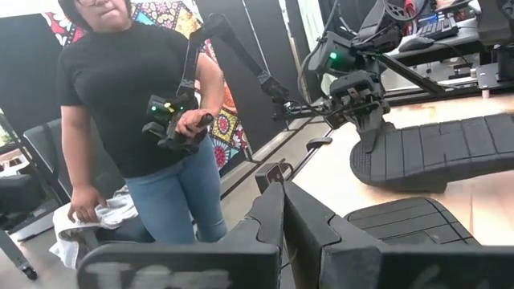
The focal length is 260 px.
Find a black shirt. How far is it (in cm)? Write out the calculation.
Location: (118, 67)
Edges: (117, 165), (123, 31)
Size in pixels = sqrt((123 - 117)^2 + (165 - 31)^2) = 134 px
True size: about 37.9 cm
Depth = focal length * true size / size in pixels = 260 * 37.9 / 134 = 73.5 cm
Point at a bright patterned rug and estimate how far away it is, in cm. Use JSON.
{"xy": [173, 14], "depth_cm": 211.8}
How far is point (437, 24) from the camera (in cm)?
113.2
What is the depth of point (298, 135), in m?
3.158
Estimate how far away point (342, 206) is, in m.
0.391
